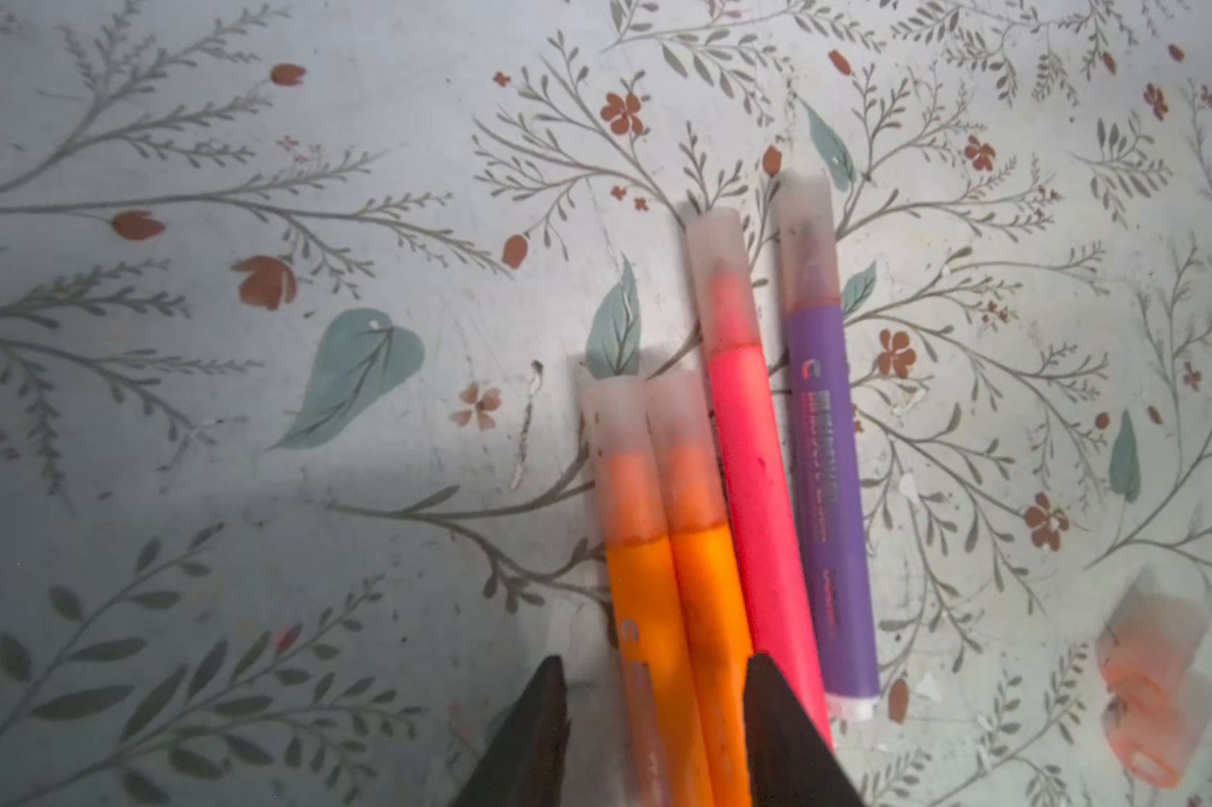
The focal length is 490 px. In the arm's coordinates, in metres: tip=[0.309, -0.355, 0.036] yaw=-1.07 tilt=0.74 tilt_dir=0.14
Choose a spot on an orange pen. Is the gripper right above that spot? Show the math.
Orange pen: at (680, 421)
Going straight down, the gripper lands at: (635, 671)
Offset right in the image ~ 0.010 m
Offset up in the image ~ 0.050 m
Image right, in the arm's axes = (cos(yaw), sin(yaw)) = (cos(-1.07), sin(-1.07)) = (0.480, -0.877)
Image up, in the arm's axes = (-sin(yaw), cos(yaw)) = (0.877, 0.480)
Move = offset right * image right + offset up * image up = 0.010 * (0.480, -0.877) + 0.050 * (0.877, 0.480) = (0.049, 0.015) m
Goal = tip + move = (0.309, -0.355) + (0.049, 0.015) = (0.358, -0.340) m
Distance to move = sqrt(0.049**2 + 0.015**2) = 0.051 m
Lined up (within 0.02 m)? 0.051 >= 0.02, so no
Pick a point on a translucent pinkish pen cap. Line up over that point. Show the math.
Translucent pinkish pen cap: at (810, 286)
Going straight down, the gripper lands at: (635, 671)
Offset right in the image ~ 0.048 m
Offset up in the image ~ 0.087 m
Image right, in the arm's axes = (cos(yaw), sin(yaw)) = (cos(-1.07), sin(-1.07)) = (0.480, -0.877)
Image up, in the arm's axes = (-sin(yaw), cos(yaw)) = (0.877, 0.480)
Move = offset right * image right + offset up * image up = 0.048 * (0.480, -0.877) + 0.087 * (0.877, 0.480) = (0.099, 0.000) m
Goal = tip + move = (0.309, -0.355) + (0.099, 0.000) = (0.408, -0.355) m
Distance to move = sqrt(0.099**2 + 0.000**2) = 0.099 m
Already lined up (within 0.02 m)? 0.099 >= 0.02, so no
